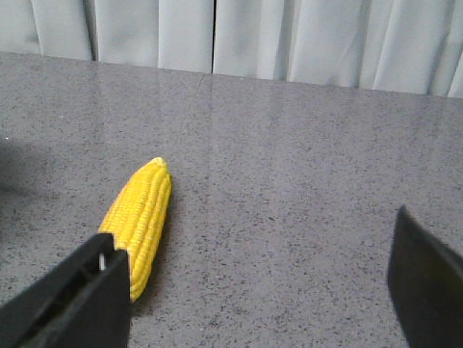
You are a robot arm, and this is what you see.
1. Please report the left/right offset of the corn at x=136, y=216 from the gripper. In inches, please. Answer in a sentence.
The side-to-side move that centers the gripper on the corn at x=136, y=216 is 3.7in to the left.
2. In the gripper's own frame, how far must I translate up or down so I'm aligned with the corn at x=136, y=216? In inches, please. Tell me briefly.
Move 5.0in down.
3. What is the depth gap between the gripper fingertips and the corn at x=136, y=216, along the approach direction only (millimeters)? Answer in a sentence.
In the gripper's forward direction, the gap from the tips to the corn at x=136, y=216 measures 237mm.
